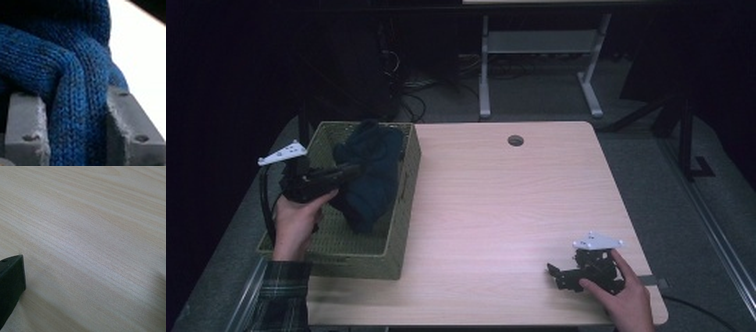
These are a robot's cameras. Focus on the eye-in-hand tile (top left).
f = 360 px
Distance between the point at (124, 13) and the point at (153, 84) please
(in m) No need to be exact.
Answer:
0.23 m.
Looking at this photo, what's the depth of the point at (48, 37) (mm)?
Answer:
107 mm.
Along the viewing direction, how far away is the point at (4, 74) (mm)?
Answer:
102 mm.
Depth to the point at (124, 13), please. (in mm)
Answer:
746 mm.
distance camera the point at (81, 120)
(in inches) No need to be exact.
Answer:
4 in.
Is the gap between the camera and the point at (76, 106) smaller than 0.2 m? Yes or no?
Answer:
Yes.
